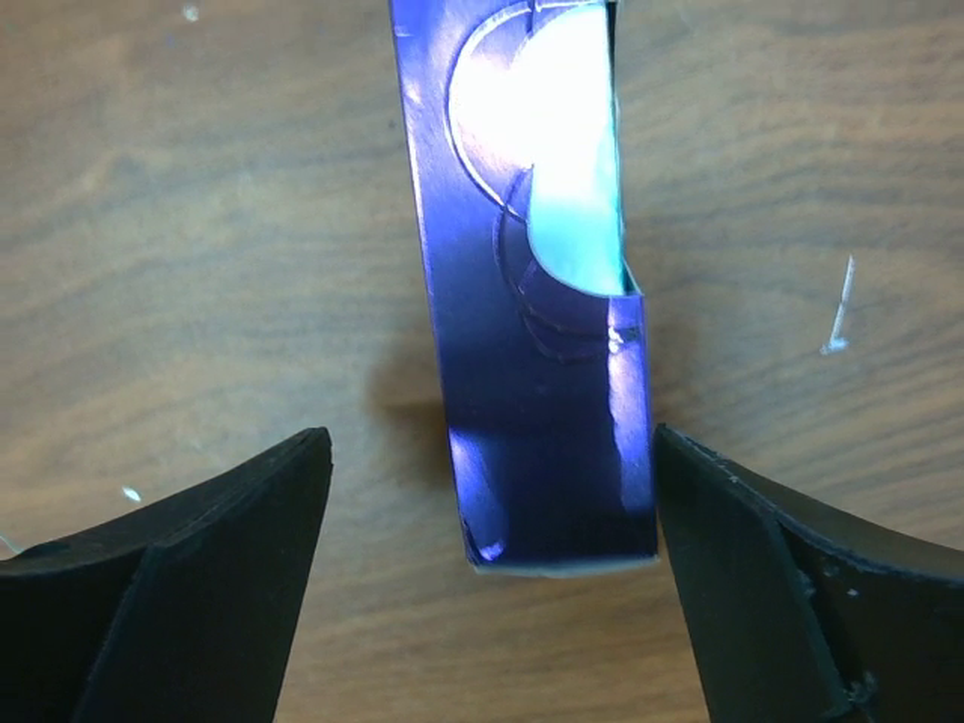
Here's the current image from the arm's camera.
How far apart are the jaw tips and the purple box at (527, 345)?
Distance from the claw tips to the purple box at (527, 345) is estimated at 4.0 centimetres.
